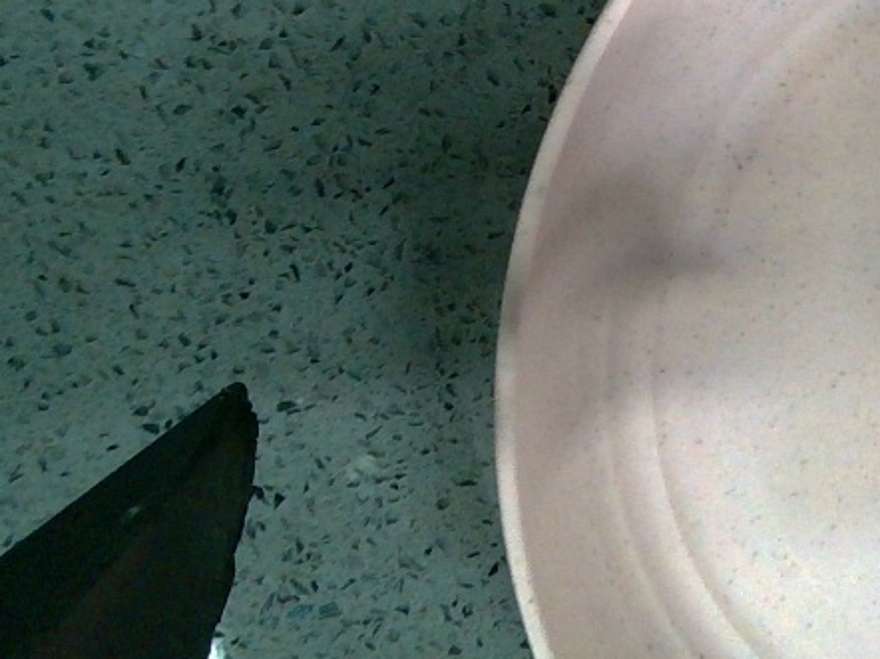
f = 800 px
### What move in the gripper's own frame would carry the fingertips to the beige plate seen at (839, 182)?
A. left: 5.0 cm, up: 0.9 cm, forward: 5.1 cm B. right: 5.0 cm, up: 0.9 cm, forward: 5.1 cm
B. right: 5.0 cm, up: 0.9 cm, forward: 5.1 cm

